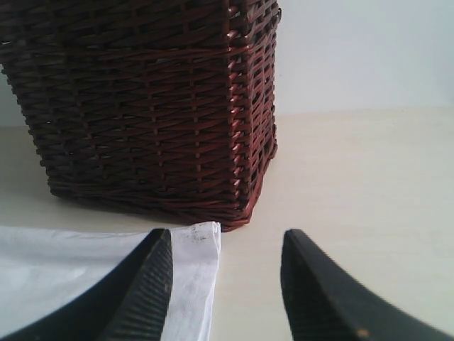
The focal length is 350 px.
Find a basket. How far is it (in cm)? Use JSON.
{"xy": [145, 97], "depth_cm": 35.3}
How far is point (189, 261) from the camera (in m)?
0.370
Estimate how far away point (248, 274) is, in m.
0.351
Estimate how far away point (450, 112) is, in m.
0.652
